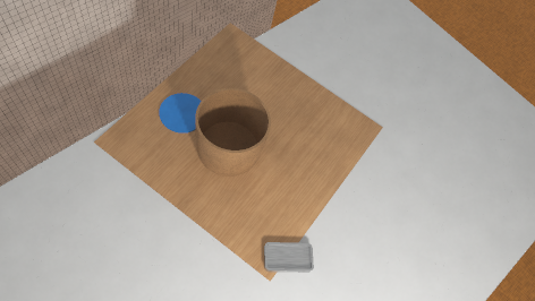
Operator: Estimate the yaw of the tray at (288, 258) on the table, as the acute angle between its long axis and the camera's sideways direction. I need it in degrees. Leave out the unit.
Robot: 1
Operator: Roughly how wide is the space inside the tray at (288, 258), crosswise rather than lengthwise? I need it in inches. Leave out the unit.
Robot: 1.8
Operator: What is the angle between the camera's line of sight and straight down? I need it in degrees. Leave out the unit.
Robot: 29
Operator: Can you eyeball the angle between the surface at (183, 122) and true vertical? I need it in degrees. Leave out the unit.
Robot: 90
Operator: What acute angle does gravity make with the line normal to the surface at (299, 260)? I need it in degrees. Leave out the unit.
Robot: 0
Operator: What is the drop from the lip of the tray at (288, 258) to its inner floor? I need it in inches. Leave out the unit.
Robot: 0.3
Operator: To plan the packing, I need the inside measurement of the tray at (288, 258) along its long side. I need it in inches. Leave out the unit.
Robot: 3.3
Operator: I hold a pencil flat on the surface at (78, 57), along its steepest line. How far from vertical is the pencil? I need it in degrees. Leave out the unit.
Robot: 0
